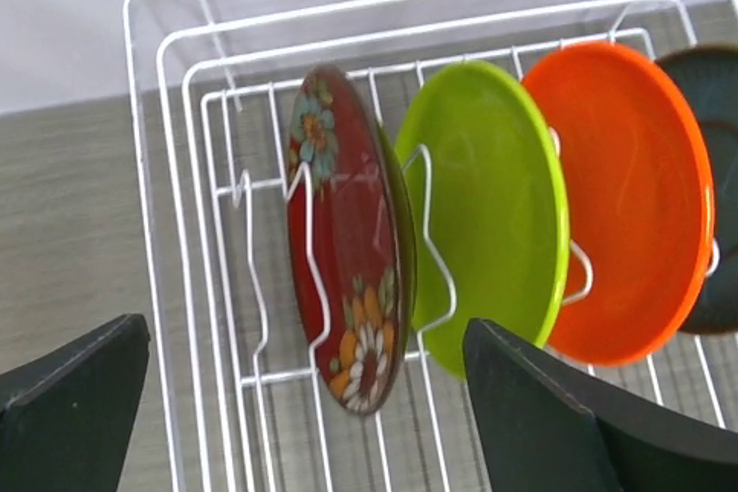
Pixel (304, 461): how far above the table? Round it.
0.00 m
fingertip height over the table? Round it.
0.21 m
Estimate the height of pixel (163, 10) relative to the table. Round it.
0.08 m
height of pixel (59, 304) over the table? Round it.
0.00 m
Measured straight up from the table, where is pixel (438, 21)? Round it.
0.04 m
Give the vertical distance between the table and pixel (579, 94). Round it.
0.10 m
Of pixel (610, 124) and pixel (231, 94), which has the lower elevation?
pixel (231, 94)
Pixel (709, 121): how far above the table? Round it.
0.09 m
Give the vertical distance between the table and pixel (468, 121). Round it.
0.10 m
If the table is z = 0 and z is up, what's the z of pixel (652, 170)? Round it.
0.13 m
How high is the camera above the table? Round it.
0.36 m
